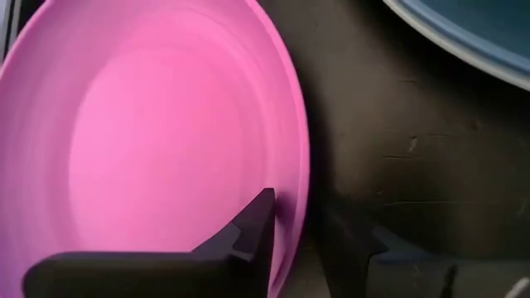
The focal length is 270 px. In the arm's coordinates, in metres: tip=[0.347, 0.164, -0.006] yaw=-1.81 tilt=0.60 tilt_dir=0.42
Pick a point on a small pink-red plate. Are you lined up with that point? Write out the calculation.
Small pink-red plate: pixel (153, 127)
Going straight down, the gripper lands at: (292, 198)
Error right in the picture ~ -0.078 m
Error up in the picture ~ 0.037 m
Picture right, in the arm's axes = (cos(yaw), sin(yaw)) = (cos(-1.81), sin(-1.81)) = (-0.237, -0.972)
Picture up, in the arm's axes = (-sin(yaw), cos(yaw)) = (0.972, -0.237)
Move = error right * picture right + error up * picture up = -0.078 * (-0.237, -0.972) + 0.037 * (0.972, -0.237) = (0.054, 0.067) m
Target = tip + move = (0.347, 0.164) + (0.054, 0.067) = (0.401, 0.231) m
Distance to move = sqrt(0.054**2 + 0.067**2) = 0.086 m
Lined up (within 0.02 m)? 0.086 >= 0.02, so no
